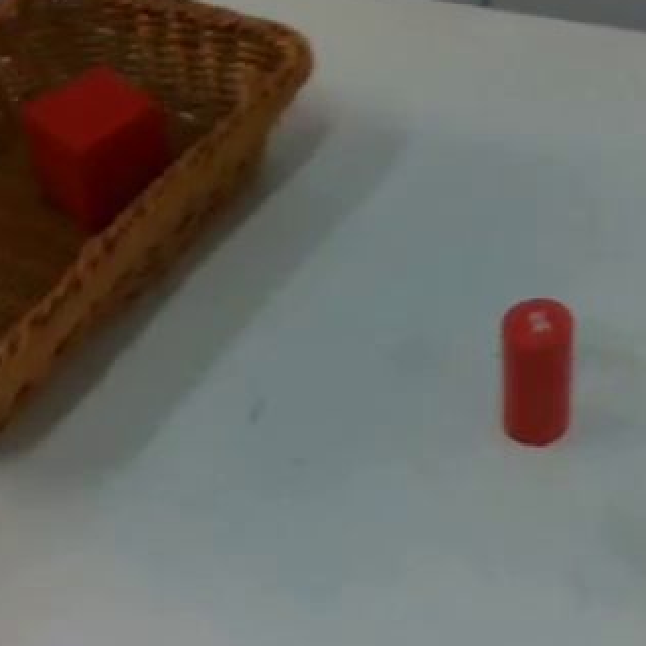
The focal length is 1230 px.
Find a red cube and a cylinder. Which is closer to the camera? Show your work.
Red cube: at (98, 134), depth: about 58.5 cm
Cylinder: at (539, 325), depth: about 49.0 cm
Comparison: 49.0 < 58.5
Closer: cylinder
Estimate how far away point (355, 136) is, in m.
0.69
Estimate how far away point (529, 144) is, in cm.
67.1
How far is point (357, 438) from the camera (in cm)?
53.8
